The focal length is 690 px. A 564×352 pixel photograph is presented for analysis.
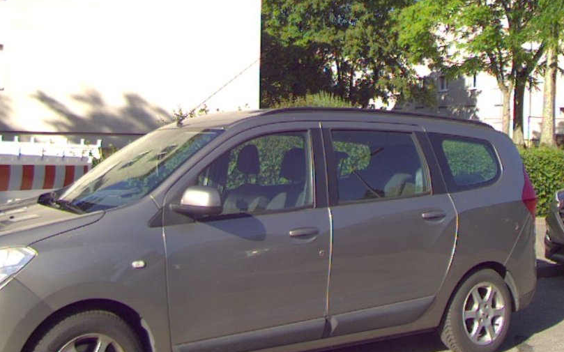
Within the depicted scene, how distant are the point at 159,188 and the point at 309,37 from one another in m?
43.0

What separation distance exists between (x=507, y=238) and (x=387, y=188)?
1177 millimetres

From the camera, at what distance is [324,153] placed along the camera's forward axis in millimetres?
4233

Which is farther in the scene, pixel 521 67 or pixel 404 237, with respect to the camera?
pixel 521 67

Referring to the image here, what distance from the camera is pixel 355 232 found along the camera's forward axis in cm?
444

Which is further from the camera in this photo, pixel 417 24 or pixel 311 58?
pixel 311 58

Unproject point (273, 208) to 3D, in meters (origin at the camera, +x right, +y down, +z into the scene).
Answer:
(-0.06, 0.18, 4.07)

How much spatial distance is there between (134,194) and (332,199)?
1251 mm

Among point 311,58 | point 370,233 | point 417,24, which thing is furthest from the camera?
point 311,58

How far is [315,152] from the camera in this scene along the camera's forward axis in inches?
166

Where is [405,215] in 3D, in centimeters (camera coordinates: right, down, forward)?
(80, 25, 460)

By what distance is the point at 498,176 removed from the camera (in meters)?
5.15

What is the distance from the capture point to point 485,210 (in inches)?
196

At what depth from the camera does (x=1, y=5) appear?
20.7m

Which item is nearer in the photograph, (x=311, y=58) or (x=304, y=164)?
(x=304, y=164)

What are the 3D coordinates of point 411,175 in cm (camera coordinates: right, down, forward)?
(89, -1, 483)

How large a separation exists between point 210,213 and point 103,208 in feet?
1.90

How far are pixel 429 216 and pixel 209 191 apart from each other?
1735 millimetres

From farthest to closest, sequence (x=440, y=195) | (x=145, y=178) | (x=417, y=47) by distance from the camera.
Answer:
1. (x=417, y=47)
2. (x=440, y=195)
3. (x=145, y=178)

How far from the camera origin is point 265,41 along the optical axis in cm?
4851

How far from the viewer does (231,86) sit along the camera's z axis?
78.1ft

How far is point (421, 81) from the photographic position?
5698 centimetres

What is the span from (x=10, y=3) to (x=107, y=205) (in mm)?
19613
